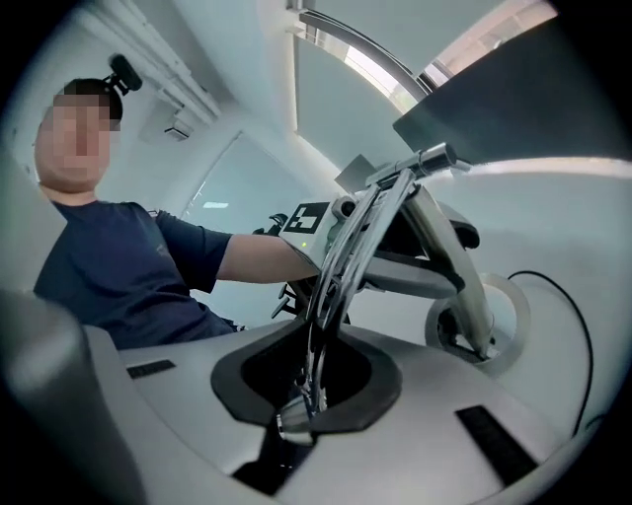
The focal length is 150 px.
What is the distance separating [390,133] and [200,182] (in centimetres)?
230.6

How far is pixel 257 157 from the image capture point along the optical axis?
5.530ft

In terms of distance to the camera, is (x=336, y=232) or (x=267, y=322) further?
(x=267, y=322)

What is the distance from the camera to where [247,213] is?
1.88 m

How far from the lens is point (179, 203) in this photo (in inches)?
68.74

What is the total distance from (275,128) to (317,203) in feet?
6.92

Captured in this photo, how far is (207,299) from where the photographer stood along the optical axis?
6.965 feet

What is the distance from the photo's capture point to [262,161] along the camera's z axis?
67.09 inches

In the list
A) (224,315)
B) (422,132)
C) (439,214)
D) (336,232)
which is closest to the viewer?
(439,214)

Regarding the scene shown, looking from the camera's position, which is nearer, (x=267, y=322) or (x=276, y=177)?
(x=276, y=177)

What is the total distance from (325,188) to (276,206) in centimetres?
68.2

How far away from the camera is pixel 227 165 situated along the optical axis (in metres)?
1.68

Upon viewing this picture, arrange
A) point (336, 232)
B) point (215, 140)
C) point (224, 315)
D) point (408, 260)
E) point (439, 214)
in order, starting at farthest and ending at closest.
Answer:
point (224, 315) → point (215, 140) → point (336, 232) → point (408, 260) → point (439, 214)

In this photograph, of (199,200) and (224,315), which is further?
(224,315)

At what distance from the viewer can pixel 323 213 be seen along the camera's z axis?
16.2cm

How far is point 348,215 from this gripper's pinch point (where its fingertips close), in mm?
111

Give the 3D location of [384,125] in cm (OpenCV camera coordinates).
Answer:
(38.2, -68.0, 64.1)

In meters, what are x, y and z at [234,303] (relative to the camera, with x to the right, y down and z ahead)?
(-1.310, 0.883, 2.179)

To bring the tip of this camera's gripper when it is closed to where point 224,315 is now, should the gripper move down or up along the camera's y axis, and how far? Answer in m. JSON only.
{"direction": "down", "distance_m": 1.090}

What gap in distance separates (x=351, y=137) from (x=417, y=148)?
2.397ft

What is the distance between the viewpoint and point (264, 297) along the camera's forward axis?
2.17 metres

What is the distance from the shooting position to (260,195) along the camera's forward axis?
1826 mm

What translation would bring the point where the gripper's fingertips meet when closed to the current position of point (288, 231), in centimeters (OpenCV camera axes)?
(-2.5, -7.4, 7.1)

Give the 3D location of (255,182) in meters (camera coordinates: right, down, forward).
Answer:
(-0.780, -0.862, 1.777)

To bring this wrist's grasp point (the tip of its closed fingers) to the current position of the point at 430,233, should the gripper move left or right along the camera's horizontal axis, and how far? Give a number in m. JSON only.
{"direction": "right", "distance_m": 0.072}

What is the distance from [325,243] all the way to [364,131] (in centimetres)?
104.6

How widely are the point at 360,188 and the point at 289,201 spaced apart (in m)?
0.98
